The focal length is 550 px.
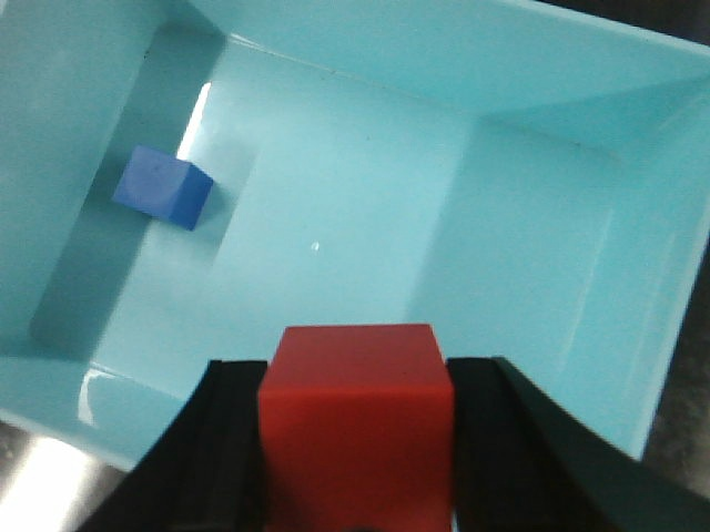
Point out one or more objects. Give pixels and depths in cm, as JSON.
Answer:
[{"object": "red cube", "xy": [355, 426], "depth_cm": 9.2}, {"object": "blue cube", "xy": [162, 186], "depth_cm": 30.6}, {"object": "turquoise tub", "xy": [533, 67], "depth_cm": 26.6}]

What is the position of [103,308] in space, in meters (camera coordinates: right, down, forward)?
(-0.151, 0.037, 0.332)

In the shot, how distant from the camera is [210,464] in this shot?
82mm

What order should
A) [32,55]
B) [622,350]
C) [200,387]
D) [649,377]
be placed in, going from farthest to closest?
[32,55] → [622,350] → [649,377] → [200,387]

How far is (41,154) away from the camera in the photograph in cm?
30.1

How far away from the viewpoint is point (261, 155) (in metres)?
0.343

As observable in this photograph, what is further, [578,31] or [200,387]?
[578,31]

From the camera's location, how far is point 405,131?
0.338 meters

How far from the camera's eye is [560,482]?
74 millimetres

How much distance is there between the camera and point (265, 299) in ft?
1.071

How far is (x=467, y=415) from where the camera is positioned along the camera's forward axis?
9.4 cm

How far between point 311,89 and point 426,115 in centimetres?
7.5

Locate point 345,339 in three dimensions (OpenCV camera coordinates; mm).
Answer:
(-2, 19, 114)

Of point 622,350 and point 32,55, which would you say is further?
point 32,55

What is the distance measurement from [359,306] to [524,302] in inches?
3.72

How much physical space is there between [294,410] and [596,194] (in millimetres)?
284

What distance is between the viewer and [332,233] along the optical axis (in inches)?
13.03
